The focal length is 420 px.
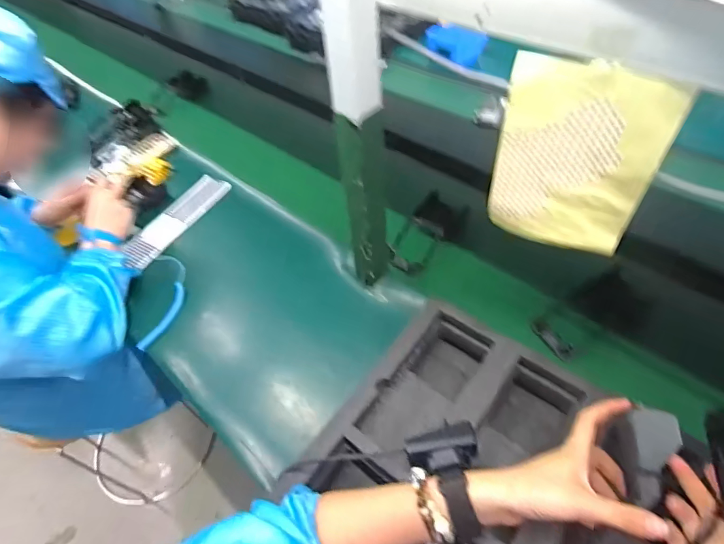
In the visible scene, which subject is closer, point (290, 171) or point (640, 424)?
point (640, 424)

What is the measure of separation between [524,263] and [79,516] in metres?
1.391

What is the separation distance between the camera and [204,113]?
4.234 ft

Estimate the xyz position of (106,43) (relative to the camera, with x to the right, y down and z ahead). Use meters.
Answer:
(-1.177, -1.053, 1.949)

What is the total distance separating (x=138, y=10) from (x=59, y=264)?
1.799m

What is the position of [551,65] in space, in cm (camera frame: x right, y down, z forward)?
(14.4, -15.7, 32.0)

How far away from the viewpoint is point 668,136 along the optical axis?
0.310m

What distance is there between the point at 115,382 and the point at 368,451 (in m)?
0.646

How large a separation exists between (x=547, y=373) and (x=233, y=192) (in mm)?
692

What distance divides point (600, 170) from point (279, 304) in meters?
0.681

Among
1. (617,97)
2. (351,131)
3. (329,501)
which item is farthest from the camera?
(351,131)

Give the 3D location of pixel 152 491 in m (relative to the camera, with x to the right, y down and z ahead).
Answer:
(-0.609, 0.637, 1.228)

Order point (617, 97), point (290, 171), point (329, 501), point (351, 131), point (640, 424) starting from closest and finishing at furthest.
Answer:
point (617, 97)
point (640, 424)
point (329, 501)
point (351, 131)
point (290, 171)

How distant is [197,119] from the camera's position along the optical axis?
4.210 ft

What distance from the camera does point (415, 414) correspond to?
505 millimetres

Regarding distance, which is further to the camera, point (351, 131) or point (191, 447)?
point (191, 447)

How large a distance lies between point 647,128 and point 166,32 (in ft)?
7.259

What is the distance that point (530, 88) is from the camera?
1.114ft

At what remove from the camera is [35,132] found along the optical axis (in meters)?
1.220

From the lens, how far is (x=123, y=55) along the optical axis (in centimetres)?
188.4

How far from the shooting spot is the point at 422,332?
55.9 cm

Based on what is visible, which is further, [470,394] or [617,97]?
[470,394]

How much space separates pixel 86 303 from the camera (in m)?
0.622
